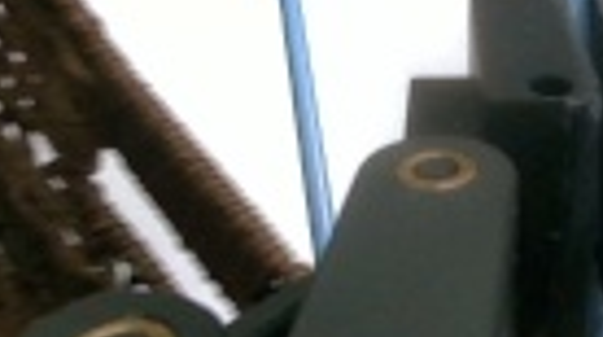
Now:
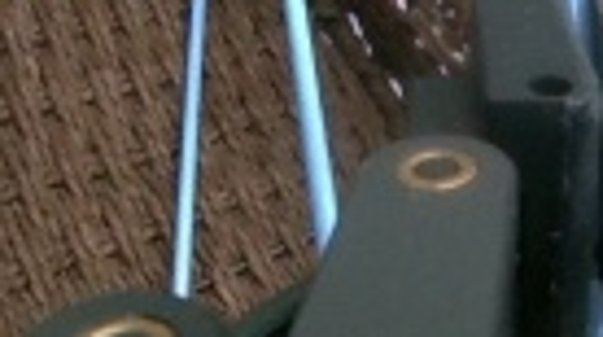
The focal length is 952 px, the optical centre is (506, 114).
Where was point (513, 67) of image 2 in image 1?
on the gripper
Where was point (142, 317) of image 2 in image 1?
on the gripper
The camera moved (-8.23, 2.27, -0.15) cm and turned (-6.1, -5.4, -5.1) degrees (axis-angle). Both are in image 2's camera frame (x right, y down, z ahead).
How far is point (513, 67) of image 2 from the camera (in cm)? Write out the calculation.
In image 1: it moves with the camera, so can't triangulate
Depth ≈ 9.4 cm
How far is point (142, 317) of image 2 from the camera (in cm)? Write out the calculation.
In image 1: it moves with the camera, so can't triangulate
Depth ≈ 6.6 cm
